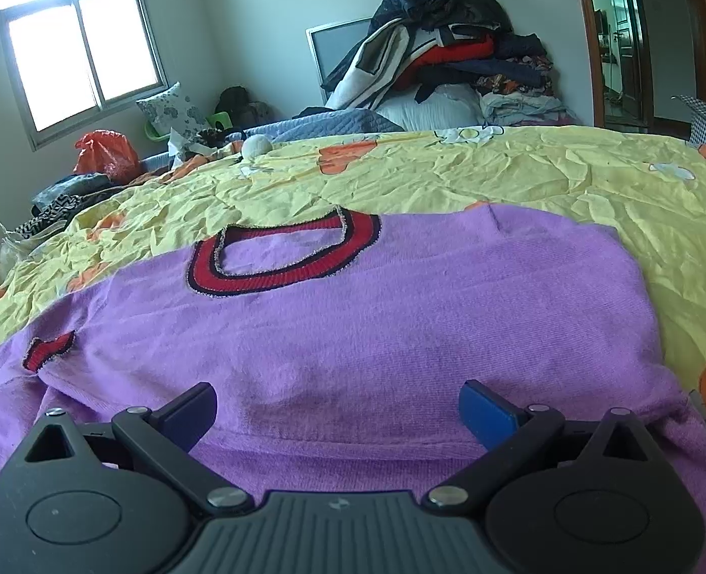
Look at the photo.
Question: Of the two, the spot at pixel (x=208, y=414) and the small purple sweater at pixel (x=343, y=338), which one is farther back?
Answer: the small purple sweater at pixel (x=343, y=338)

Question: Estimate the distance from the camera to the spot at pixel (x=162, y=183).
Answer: ~738 mm

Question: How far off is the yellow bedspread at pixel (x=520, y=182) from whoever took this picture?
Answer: ~324 mm

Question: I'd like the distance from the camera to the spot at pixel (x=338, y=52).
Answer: ~2143 mm

